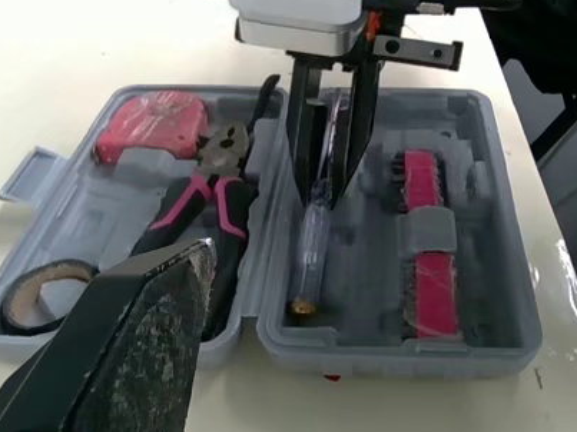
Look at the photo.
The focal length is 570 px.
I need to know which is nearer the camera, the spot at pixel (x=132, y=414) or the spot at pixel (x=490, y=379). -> The spot at pixel (x=132, y=414).
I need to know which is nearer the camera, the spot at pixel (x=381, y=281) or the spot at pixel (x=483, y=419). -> The spot at pixel (x=483, y=419).
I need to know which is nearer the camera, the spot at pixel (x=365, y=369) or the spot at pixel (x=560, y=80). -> The spot at pixel (x=365, y=369).
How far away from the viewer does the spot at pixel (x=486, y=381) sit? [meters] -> 0.226 metres.
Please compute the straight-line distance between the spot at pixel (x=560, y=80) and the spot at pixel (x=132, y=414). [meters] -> 0.938 metres.
